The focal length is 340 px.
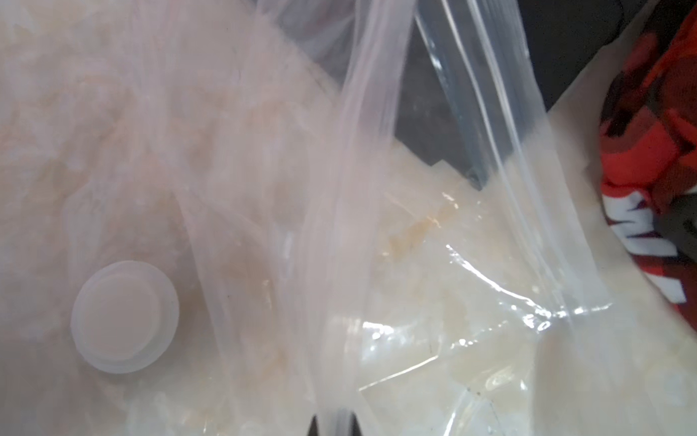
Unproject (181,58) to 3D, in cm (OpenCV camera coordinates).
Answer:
(-10.6, -9.4, 21.4)

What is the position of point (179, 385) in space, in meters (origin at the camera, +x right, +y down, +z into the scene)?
(-0.092, 0.086, 0.174)

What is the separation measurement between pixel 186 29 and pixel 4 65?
0.119 metres

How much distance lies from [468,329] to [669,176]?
12.0cm

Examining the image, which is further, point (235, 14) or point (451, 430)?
point (235, 14)

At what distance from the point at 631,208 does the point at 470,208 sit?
0.079 m

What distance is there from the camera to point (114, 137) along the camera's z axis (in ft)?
0.662

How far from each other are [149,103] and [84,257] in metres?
0.094

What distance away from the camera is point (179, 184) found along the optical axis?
19.7cm

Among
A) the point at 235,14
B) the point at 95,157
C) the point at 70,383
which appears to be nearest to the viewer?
the point at 70,383

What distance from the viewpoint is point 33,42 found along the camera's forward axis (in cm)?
21.4

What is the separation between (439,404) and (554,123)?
16.5 centimetres

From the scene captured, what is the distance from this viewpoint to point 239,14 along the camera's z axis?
22.1cm

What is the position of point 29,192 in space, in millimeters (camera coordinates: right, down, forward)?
(-192, -14, 193)

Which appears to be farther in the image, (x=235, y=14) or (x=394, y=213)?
(x=235, y=14)

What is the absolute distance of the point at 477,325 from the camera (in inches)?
7.31

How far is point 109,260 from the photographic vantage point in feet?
0.611

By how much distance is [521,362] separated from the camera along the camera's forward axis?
0.183 metres

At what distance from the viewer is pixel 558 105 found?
0.213 metres

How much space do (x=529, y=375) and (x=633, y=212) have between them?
96 millimetres

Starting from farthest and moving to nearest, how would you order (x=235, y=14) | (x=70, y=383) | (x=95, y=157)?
(x=235, y=14) → (x=95, y=157) → (x=70, y=383)

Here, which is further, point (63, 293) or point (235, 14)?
point (235, 14)

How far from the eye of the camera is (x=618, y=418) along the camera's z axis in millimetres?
178
